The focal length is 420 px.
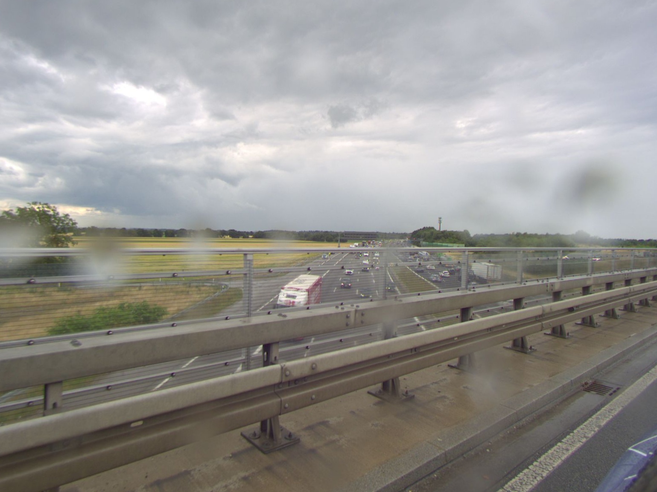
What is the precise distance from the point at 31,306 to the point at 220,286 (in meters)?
26.1

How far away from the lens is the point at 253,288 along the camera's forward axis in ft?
13.1

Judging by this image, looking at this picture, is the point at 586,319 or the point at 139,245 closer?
the point at 139,245

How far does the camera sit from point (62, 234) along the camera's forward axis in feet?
226

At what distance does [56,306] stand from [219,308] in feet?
72.8

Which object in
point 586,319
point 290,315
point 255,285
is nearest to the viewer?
point 255,285

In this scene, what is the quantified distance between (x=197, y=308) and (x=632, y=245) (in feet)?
147

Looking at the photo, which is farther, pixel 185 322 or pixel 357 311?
pixel 357 311

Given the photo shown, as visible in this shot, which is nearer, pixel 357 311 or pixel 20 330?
pixel 20 330

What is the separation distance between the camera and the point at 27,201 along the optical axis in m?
68.0

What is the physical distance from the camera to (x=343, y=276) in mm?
4721

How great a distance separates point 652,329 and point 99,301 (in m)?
62.3

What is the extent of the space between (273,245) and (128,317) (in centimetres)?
3722

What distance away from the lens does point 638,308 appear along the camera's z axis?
9343 millimetres

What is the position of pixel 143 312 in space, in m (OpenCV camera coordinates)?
(-17.80, 6.15, 39.64)

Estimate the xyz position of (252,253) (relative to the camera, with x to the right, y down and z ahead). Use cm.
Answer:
(-73, 7, 398)

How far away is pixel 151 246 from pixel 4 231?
8122 cm

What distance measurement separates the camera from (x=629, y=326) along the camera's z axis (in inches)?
292

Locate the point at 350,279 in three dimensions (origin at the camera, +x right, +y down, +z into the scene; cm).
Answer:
(24, 36, 486)

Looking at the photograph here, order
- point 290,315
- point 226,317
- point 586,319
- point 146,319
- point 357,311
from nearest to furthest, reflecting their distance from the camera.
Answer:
point 586,319 < point 290,315 < point 146,319 < point 226,317 < point 357,311

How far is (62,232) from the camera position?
240 ft

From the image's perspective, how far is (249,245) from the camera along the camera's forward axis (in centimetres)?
387

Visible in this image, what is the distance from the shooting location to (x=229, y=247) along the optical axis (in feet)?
12.3
